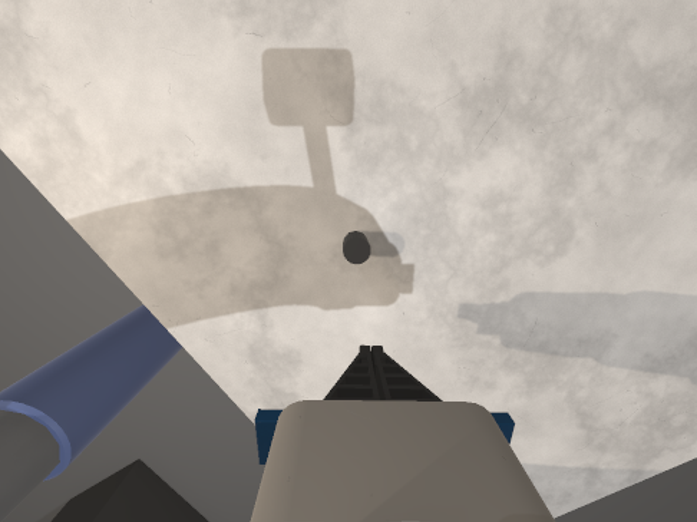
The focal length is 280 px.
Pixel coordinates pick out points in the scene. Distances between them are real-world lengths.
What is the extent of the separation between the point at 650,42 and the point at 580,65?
0.045 meters

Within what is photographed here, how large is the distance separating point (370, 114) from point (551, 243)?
0.169 meters

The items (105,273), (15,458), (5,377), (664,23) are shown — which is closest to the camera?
(664,23)

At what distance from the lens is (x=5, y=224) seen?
920 millimetres

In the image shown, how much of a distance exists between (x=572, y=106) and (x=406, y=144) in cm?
11.6

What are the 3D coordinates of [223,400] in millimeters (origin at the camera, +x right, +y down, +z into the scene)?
(-504, 560, 1125)

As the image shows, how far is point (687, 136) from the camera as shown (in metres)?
0.204

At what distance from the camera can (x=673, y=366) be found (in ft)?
0.837

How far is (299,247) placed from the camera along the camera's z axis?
0.717ft

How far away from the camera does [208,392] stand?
1.112 meters

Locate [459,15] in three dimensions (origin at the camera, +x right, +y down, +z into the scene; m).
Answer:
(0.070, -0.156, 0.181)

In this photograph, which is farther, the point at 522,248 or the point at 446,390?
the point at 446,390

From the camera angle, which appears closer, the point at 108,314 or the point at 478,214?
the point at 478,214

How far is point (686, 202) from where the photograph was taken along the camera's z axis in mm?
216

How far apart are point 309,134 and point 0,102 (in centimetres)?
20.8

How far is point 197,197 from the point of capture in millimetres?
207

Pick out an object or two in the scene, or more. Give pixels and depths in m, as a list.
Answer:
- cap (356,247): 0.193 m

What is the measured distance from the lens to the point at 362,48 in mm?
184
